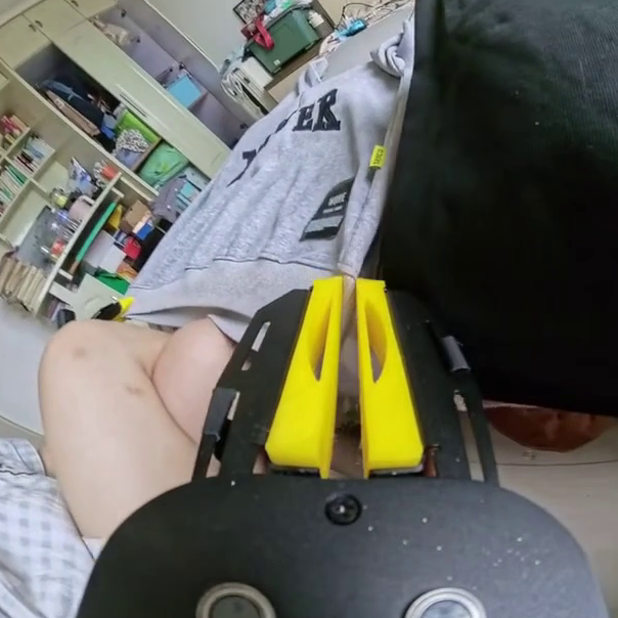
Along the viewing direction, how far away is the surface at <222, 185> (centimeters)? Reply in plain English.
By my estimate, the surface at <222, 185> is 55.1cm from the camera.
Along the viewing direction, how far away is the surface at <176, 119> (centimeters)? Reply in plain English.
By my estimate, the surface at <176, 119> is 191.7cm from the camera.
Along the viewing direction, how far away is the surface at <295, 216> (centimeters)? Reply in plain English.
By my estimate, the surface at <295, 216> is 28.9cm from the camera.
Along the viewing direction, how far away is the surface at <358, 142> (centimeters)? Reply in plain English.
By my estimate, the surface at <358, 142> is 28.3cm from the camera.
Along the viewing direction, how far away is the surface at <281, 161> (centimeters)? Reply in plain English.
By my estimate, the surface at <281, 161> is 40.9cm from the camera.
Along the viewing direction, how far away is the surface at <430, 132> (centimeters)? Reply in plain English.
By my estimate, the surface at <430, 132> is 13.3cm from the camera.
